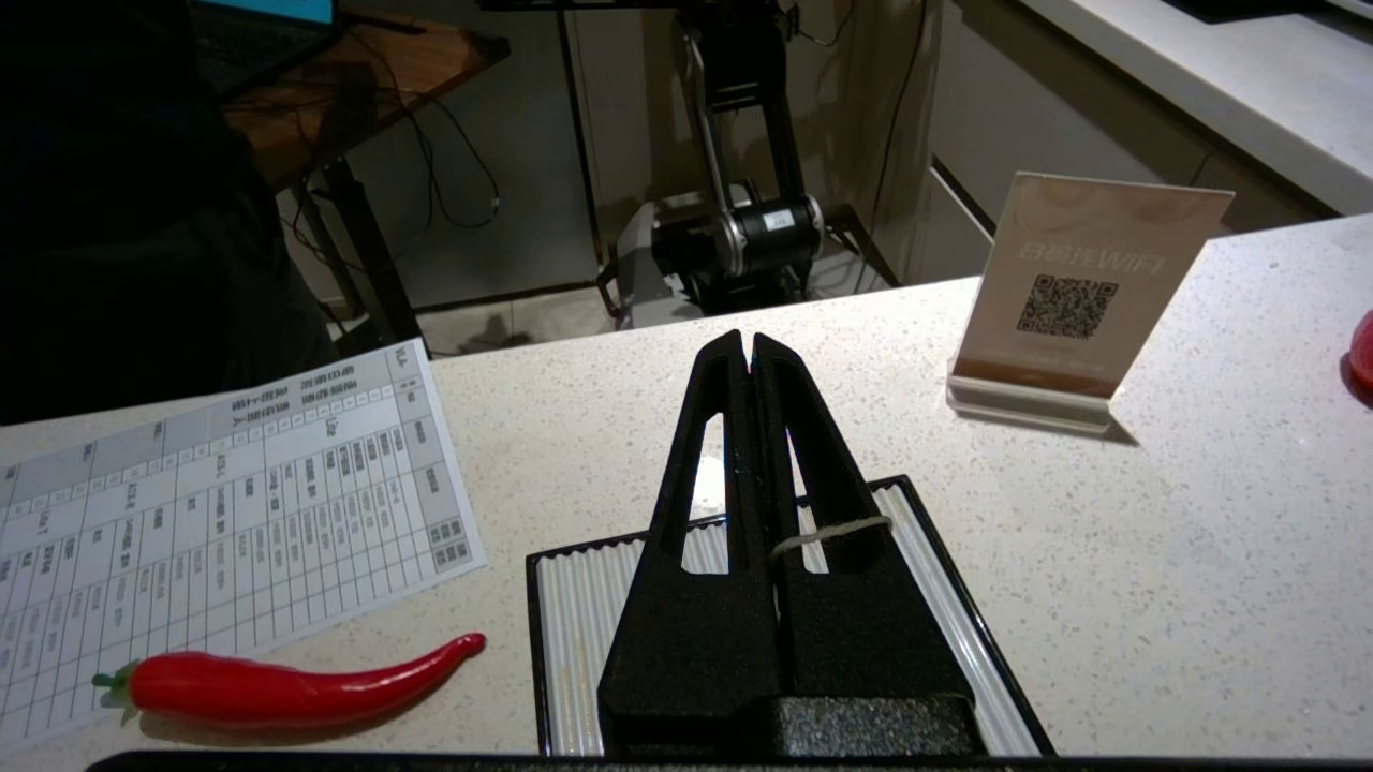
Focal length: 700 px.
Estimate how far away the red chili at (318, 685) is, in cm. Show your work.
Real size ~ 16.4 cm
Edges: (115, 699), (447, 677)
Apparent size = sqrt((447 - 115)**2 + (699 - 677)**2) = 333 px
Distance = focal length * real size / apparent size = 700 * 16.4 / 333 = 34.5 cm
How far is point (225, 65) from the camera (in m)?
1.01
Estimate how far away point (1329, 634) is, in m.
0.35
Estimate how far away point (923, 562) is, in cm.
21.7
